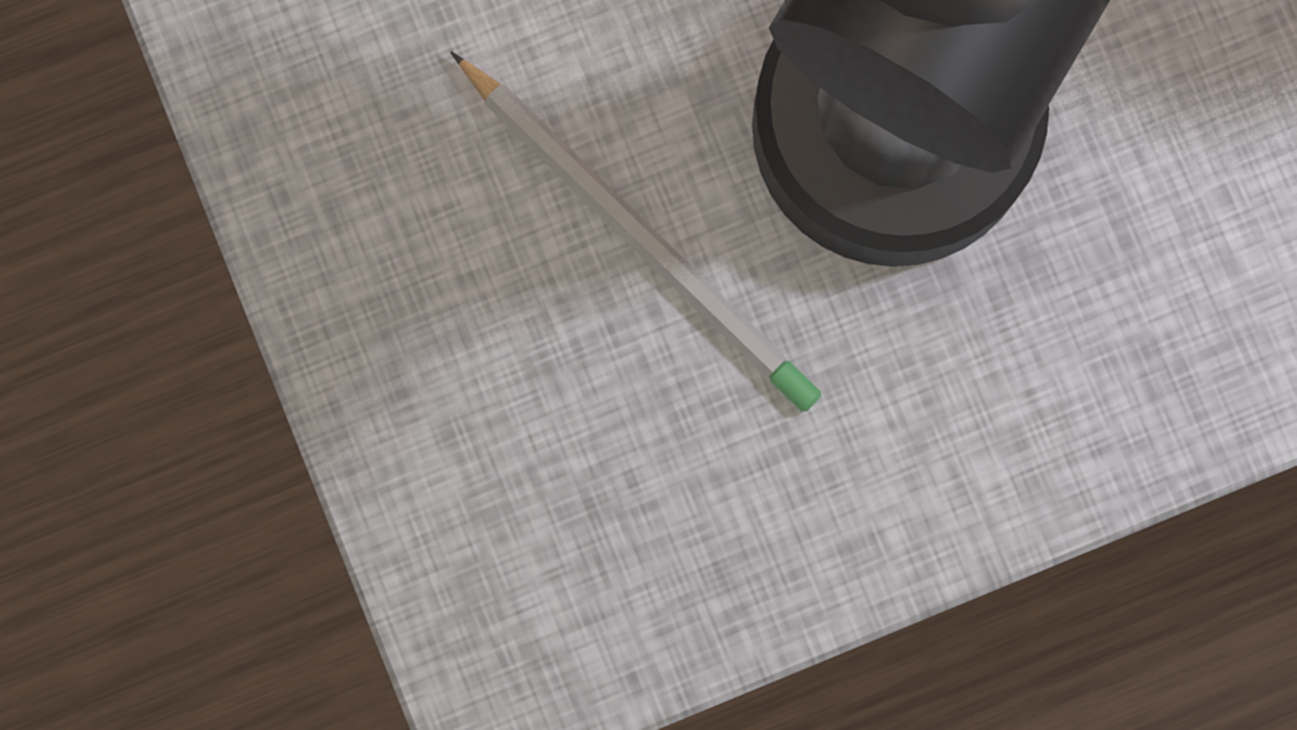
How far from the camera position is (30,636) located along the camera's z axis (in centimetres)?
146.9

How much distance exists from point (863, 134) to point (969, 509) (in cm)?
12.9

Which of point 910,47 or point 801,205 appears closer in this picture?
point 910,47

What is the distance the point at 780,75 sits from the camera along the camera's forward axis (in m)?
0.730

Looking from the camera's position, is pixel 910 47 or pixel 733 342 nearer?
pixel 910 47

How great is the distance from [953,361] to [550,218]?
0.123 metres

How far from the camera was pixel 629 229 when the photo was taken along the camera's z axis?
75.3 centimetres

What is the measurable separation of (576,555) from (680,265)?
88 millimetres

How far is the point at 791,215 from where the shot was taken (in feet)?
2.453

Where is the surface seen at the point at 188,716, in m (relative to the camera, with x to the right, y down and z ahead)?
(-0.255, 0.195, 1.464)

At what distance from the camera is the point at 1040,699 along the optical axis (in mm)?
1465

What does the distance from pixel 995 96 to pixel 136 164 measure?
100.7cm

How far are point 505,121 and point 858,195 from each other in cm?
10.7

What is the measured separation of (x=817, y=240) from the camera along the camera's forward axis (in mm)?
751

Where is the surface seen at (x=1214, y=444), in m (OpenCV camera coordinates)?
(0.161, 0.023, 0.754)

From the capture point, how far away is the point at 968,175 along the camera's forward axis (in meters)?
0.727

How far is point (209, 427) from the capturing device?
1.482 metres

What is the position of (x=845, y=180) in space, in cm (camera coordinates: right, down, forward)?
(5.4, -5.1, 72.7)

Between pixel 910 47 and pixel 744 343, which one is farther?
pixel 744 343

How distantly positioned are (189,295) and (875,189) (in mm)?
829

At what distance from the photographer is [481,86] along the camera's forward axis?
75.9cm
